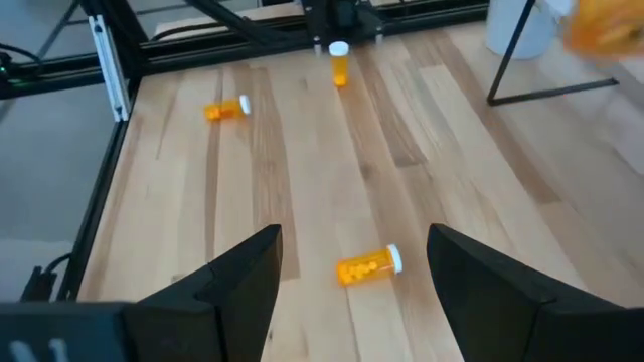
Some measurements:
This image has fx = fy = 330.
For the white cap at (392, 247), what's the left/right correction for the gripper?
5.4 centimetres to the right
How far in front of the end effector tip, along its axis, is the orange medicine bottle at (376, 265)?
17.2 centimetres
Relative to the gripper, how far over to the left or right is the orange medicine bottle at (376, 265)?
3.8 centimetres to the right
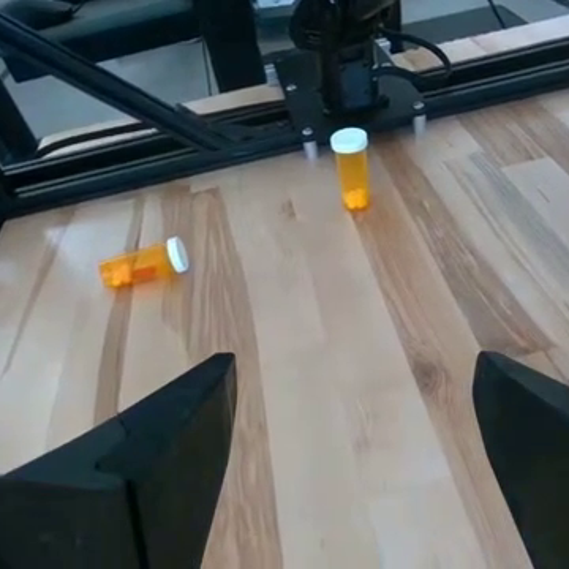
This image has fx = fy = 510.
For the orange medicine bottle at (157, 261), what's the left/right correction for the gripper?
12.9 centimetres to the left
How far in front of the end effector tip, along its axis, is the orange medicine bottle at (157, 261)?
27.8 centimetres
